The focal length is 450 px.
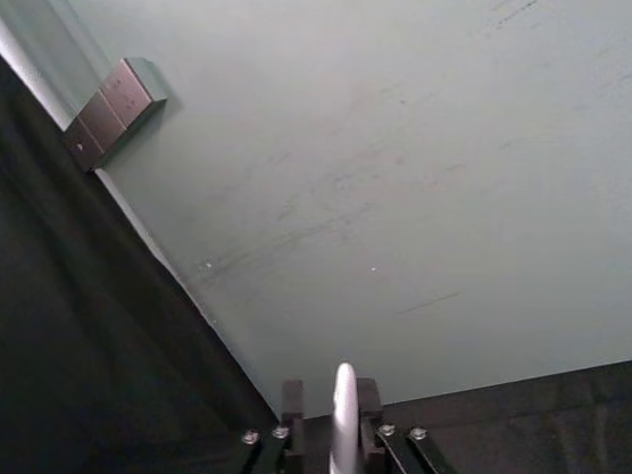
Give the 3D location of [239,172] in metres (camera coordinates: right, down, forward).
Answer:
(-0.136, -0.115, 0.786)

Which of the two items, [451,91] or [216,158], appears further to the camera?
[216,158]

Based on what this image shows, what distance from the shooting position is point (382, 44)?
1.990 feet

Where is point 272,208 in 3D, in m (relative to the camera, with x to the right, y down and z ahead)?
(-0.078, -0.050, 0.791)

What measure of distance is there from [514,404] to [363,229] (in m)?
0.41

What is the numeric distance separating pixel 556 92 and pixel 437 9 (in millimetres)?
180

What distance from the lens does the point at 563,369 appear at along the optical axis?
700 millimetres

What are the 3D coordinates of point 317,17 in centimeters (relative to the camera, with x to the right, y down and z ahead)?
(0.2, -31.0, 62.5)

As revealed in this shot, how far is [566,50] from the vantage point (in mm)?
533

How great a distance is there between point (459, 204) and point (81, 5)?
0.73m

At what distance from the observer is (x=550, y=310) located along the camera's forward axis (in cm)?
67.1

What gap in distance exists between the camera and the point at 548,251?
637mm

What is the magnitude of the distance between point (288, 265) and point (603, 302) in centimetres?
49.3

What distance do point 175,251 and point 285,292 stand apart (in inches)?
10.36

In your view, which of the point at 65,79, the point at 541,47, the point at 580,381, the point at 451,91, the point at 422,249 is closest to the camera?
the point at 580,381

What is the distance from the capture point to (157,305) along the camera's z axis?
0.92 m

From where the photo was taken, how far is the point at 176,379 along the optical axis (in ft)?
3.09

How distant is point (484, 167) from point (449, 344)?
311mm

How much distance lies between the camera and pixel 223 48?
27.54 inches

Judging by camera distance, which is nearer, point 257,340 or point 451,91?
point 451,91

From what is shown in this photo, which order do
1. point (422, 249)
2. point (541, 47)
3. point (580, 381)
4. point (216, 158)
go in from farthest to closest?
point (216, 158) → point (422, 249) → point (541, 47) → point (580, 381)

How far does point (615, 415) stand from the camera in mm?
310

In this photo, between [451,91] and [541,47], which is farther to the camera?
[451,91]
